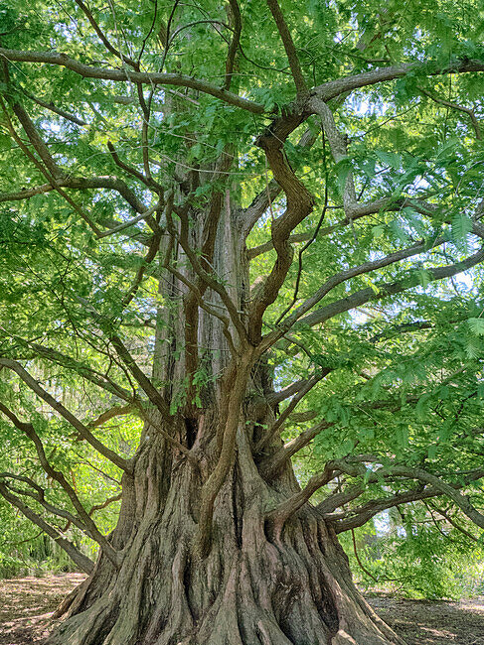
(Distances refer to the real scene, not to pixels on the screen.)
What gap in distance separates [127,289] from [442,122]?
120 inches

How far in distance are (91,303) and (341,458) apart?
2.34 meters

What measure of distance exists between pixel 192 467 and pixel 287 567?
4.06 ft

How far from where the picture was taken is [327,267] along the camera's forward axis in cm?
501

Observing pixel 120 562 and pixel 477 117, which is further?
pixel 120 562

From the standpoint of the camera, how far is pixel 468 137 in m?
4.73

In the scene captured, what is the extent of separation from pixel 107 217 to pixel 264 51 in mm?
1816

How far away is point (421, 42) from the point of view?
440 cm

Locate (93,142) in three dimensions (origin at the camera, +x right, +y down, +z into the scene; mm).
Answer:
(-1135, -1381, 4610)

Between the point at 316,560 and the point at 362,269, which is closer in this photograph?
the point at 362,269

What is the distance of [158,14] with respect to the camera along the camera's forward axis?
3769 millimetres

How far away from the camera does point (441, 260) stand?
6.22 metres

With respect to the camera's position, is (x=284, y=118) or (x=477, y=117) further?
(x=477, y=117)

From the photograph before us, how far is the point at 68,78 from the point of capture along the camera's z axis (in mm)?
3798

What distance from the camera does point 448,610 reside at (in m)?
9.05

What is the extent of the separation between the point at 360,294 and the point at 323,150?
165 cm

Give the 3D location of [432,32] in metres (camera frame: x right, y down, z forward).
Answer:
(1.15, -1.76, 3.79)

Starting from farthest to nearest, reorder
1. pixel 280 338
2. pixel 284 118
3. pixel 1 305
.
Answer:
1. pixel 1 305
2. pixel 280 338
3. pixel 284 118

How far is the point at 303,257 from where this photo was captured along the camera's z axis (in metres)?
4.98

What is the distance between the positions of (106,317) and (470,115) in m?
2.98

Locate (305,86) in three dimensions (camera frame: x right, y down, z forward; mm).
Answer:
(311, -1172, 3061)

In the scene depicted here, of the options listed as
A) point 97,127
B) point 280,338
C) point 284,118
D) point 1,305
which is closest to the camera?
point 284,118

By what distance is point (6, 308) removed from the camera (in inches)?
212
